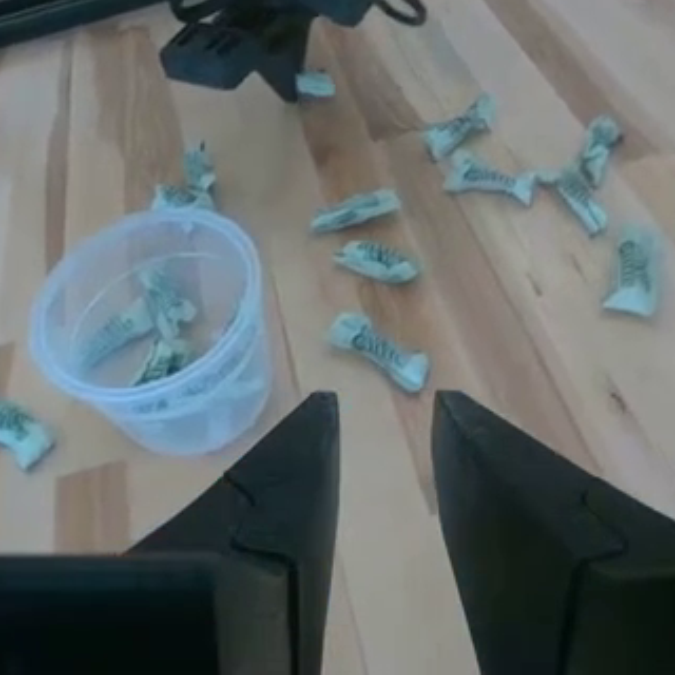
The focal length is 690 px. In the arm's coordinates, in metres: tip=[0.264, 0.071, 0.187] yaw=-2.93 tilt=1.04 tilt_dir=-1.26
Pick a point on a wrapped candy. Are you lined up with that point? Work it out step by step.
Wrapped candy: pixel (570, 190)
Spot straight below the gripper: (428, 672)
Offset right in the picture ≈ 0.106 m
Offset up in the picture ≈ 0.247 m
Picture right, in the arm's axes = (cos(yaw), sin(yaw)) = (cos(-2.93), sin(-2.93)) = (-0.978, -0.210)
Picture up, in the arm's axes = (-sin(yaw), cos(yaw)) = (0.210, -0.978)
Move = offset right × picture right + offset up × picture up = 0.106 × (-0.978, -0.210) + 0.247 × (0.210, -0.978) = (-0.052, -0.264) m
Target = tip + move = (0.264, 0.071) + (-0.052, -0.264) = (0.212, -0.193) m
Length of the move = √((-0.052)² + (-0.264)²) = 0.269 m
Lined up (within 0.02 m)? 0.269 ≥ 0.02, so no
